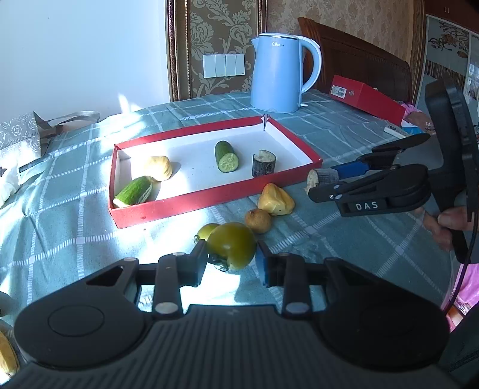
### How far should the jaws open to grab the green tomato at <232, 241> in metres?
0.032 meters.

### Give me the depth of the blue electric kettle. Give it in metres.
0.567 meters.

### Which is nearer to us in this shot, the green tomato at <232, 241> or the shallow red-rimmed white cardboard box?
The green tomato.

